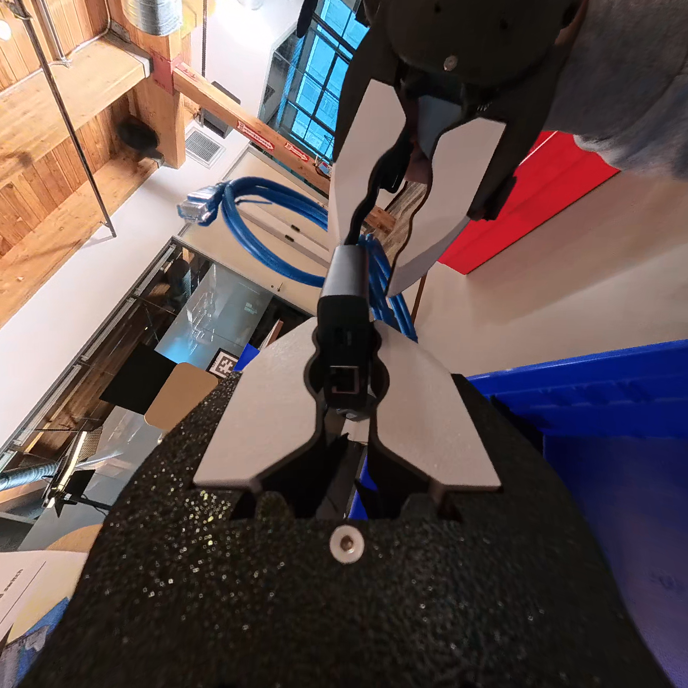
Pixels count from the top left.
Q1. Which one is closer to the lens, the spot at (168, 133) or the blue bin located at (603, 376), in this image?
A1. the blue bin located at (603, 376)

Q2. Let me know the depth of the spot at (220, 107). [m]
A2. approx. 3.167 m

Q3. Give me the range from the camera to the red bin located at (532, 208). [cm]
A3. approx. 40.8 cm

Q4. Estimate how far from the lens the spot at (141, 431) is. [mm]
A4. approx. 3257 mm

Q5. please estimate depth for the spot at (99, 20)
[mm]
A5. approx. 2668 mm

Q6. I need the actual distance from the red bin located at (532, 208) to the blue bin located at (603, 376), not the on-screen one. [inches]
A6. approx. 12.6 in

